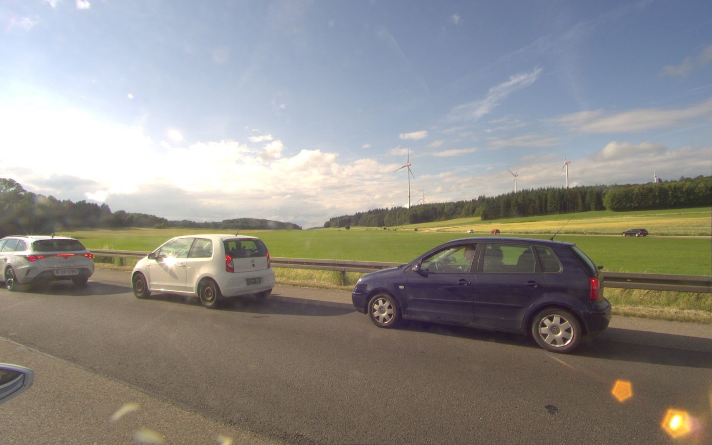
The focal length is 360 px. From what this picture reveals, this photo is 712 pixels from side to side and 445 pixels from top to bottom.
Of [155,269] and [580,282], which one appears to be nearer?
[580,282]

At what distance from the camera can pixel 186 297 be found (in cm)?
862

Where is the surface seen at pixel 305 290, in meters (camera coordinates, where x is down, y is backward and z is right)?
(1.57, -9.74, -1.35)

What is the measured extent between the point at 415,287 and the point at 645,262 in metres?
35.2

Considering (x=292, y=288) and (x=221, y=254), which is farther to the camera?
(x=292, y=288)

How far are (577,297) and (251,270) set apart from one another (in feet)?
19.6

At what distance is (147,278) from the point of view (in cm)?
837

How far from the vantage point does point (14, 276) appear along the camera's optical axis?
984 cm

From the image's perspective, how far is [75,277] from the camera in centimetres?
1034

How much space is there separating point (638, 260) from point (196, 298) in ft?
127

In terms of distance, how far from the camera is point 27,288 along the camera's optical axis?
9.97 m

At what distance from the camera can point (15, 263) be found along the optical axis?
9624mm

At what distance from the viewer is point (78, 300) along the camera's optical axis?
8197 millimetres

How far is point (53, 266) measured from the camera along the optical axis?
9.72 meters

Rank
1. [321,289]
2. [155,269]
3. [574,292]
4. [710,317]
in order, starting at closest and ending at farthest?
[574,292]
[710,317]
[155,269]
[321,289]

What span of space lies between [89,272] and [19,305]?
316 cm

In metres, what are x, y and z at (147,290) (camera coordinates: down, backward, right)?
(1.35, -8.44, -4.84)

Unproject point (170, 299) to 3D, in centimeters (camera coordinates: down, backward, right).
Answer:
(154, -834, -428)

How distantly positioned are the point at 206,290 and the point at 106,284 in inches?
227

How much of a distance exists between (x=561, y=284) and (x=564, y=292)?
0.11 meters

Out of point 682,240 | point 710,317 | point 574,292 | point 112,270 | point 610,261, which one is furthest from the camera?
point 682,240

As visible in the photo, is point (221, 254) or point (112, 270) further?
point (112, 270)

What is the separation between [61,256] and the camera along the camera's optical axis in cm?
990
